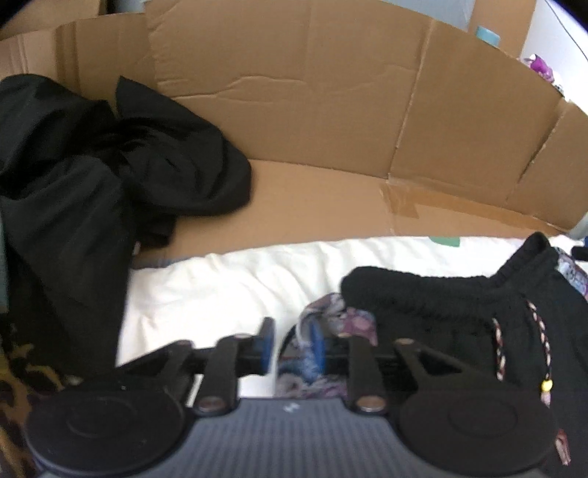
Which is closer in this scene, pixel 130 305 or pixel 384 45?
pixel 130 305

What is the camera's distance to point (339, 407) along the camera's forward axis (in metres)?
0.06

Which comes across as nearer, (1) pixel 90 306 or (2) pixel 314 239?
(1) pixel 90 306

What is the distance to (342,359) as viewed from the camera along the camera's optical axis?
9.5 centimetres

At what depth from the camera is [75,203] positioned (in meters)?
0.16

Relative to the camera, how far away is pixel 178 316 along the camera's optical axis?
18.5cm

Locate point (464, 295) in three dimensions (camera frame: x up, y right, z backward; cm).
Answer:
(-2.9, 13.8, -18.4)

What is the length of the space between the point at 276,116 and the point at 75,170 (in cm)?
22.8

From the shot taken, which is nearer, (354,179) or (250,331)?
(250,331)

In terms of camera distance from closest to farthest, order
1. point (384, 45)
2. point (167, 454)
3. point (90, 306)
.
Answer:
point (167, 454), point (90, 306), point (384, 45)

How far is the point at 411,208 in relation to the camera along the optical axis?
31.1 centimetres

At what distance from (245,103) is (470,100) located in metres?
0.27

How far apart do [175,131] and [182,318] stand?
0.21 meters

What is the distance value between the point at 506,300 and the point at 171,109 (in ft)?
1.32

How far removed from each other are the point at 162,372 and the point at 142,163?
0.23 meters

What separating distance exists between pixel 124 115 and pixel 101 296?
0.695 ft

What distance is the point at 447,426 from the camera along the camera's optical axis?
46 mm

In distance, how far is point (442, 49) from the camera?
189 millimetres

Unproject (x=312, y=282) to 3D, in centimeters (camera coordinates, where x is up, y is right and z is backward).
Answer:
(-2.0, 1.6, -21.4)

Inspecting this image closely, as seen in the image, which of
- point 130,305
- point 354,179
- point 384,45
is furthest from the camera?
point 354,179

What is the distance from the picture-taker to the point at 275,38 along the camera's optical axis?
0.21 m

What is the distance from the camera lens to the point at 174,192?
241 millimetres

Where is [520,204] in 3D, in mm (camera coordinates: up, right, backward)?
(88, 376, -320)
